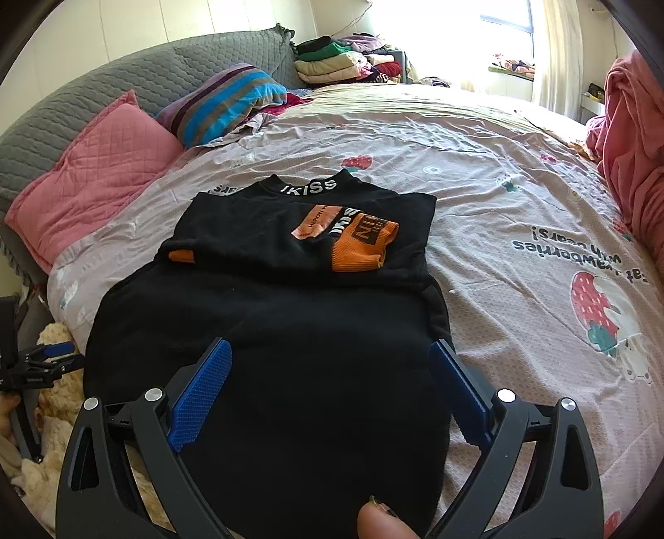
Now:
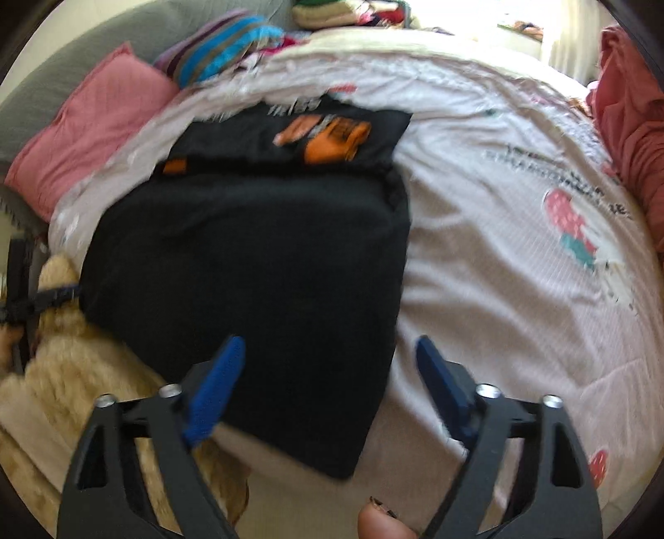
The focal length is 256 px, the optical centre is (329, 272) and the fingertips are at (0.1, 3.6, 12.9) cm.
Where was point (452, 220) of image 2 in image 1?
[495, 348]
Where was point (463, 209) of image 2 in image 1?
[505, 332]
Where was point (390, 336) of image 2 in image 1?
[439, 480]
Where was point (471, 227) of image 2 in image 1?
[513, 354]
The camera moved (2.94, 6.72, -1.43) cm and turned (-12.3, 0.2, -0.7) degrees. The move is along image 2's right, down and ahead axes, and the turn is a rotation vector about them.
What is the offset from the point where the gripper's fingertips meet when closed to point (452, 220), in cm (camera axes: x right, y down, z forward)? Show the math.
In image 1: (495, 348)
Lens distortion: too large to triangulate
Depth ≈ 18.6 cm
Right of the camera ≈ 9.9 cm
Down from the camera ≈ -4.2 cm
Offset = (right, down, depth) − fingertips = (9.9, -4.2, 18.6) − (0.1, 3.6, 12.9) = (9.8, -7.8, 5.7) cm
Between the fingers? no
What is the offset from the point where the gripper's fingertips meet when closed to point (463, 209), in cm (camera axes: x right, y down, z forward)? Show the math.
In image 1: (505, 332)
Lens distortion: too large to triangulate
Depth ≈ 19.0 cm
Right of the camera ≈ 11.3 cm
Down from the camera ≈ -5.4 cm
Offset = (right, down, depth) − fingertips = (11.3, -5.4, 19.0) − (0.1, 3.6, 12.9) = (11.2, -9.0, 6.1) cm
Between the fingers? no
